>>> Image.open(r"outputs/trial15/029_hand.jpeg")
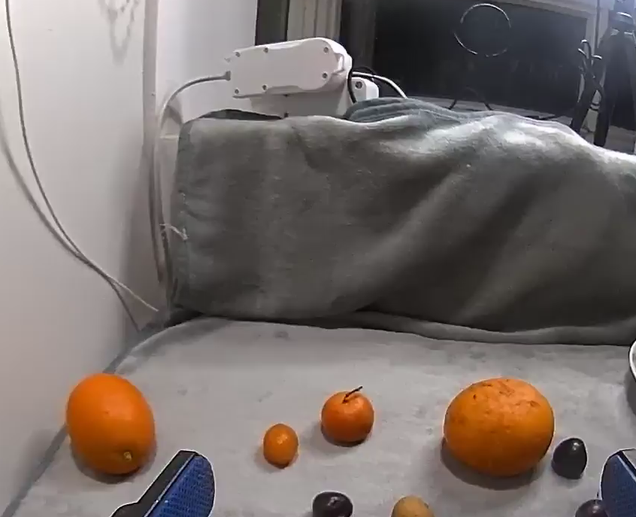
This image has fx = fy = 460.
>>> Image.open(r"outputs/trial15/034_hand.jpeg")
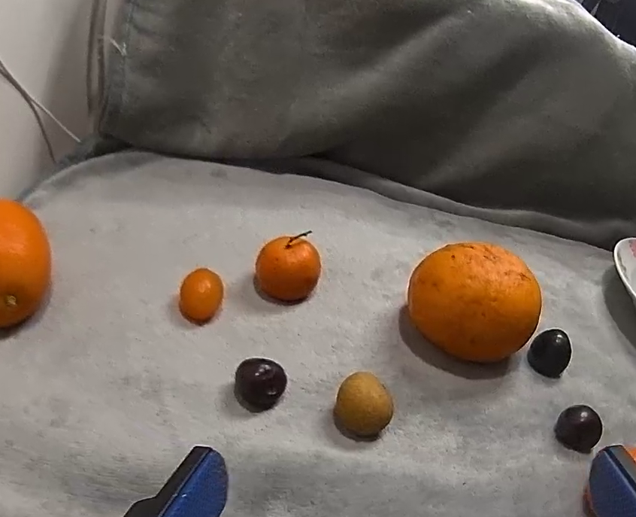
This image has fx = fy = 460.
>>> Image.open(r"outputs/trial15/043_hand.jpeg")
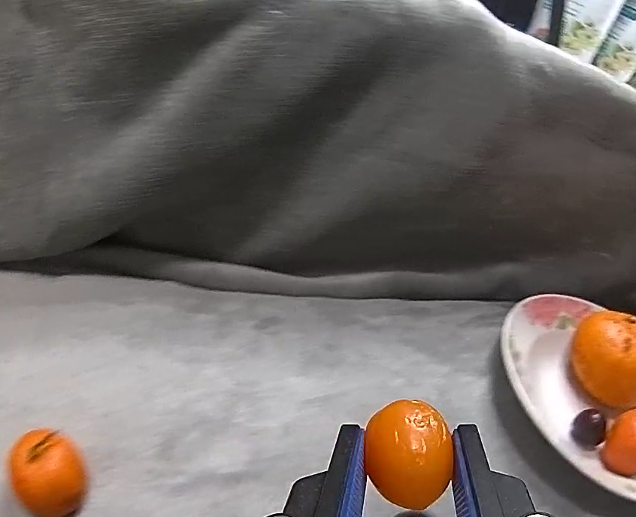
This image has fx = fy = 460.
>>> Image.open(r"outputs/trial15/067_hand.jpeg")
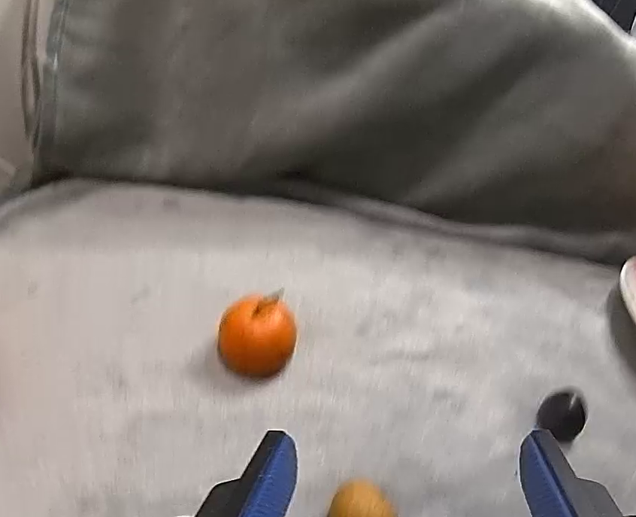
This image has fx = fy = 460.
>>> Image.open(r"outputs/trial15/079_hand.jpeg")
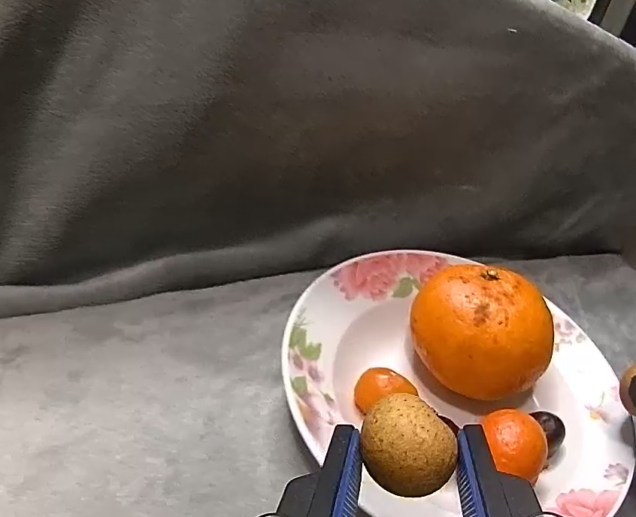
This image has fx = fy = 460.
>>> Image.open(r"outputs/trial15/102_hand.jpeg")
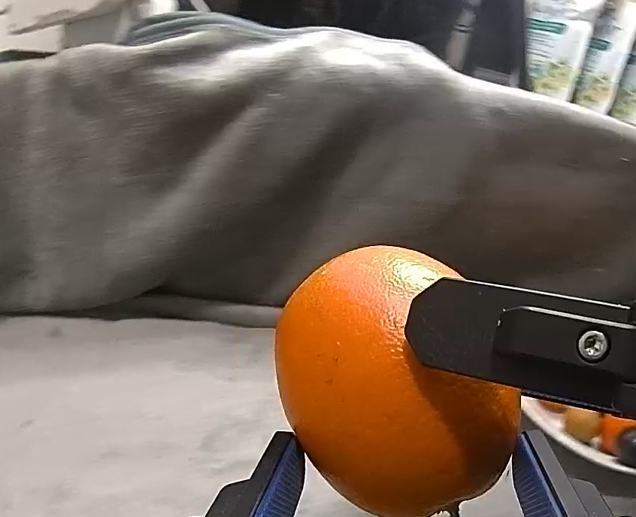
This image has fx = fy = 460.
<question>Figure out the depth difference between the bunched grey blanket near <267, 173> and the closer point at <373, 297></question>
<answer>Approximately 19 centimeters.</answer>
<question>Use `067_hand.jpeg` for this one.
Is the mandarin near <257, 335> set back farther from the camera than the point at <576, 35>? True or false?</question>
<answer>False.</answer>
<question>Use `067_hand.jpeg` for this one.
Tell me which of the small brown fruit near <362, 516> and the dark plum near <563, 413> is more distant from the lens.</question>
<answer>the dark plum</answer>
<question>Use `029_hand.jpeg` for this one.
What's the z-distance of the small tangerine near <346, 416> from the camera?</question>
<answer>Around 30 centimeters.</answer>
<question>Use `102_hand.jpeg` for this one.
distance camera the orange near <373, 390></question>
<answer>10 centimeters.</answer>
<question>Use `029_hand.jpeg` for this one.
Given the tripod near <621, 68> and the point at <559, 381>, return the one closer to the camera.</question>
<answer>The point at <559, 381> is nearer.</answer>
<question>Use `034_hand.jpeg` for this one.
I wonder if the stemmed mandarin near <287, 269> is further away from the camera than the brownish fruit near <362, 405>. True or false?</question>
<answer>True.</answer>
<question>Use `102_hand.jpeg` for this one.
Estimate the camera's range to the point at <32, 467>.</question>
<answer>The camera is 21 centimeters from the point at <32, 467>.</answer>
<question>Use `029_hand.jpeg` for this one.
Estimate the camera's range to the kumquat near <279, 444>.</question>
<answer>The camera is 29 centimeters from the kumquat near <279, 444>.</answer>
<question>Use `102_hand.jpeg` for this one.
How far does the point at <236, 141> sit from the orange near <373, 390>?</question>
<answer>23 centimeters or so.</answer>
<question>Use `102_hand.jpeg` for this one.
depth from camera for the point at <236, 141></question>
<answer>The point at <236, 141> sits about 29 centimeters away.</answer>
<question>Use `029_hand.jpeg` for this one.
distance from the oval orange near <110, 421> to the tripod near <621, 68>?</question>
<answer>I'd say 59 centimeters.</answer>
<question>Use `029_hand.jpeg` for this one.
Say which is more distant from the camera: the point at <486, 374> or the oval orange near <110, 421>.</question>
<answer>The point at <486, 374> is the farther one.</answer>
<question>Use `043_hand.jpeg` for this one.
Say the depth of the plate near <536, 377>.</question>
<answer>Its depth is about 26 centimeters.</answer>
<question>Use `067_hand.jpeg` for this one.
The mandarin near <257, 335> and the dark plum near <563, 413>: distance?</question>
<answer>Estimated: 15 centimeters.</answer>
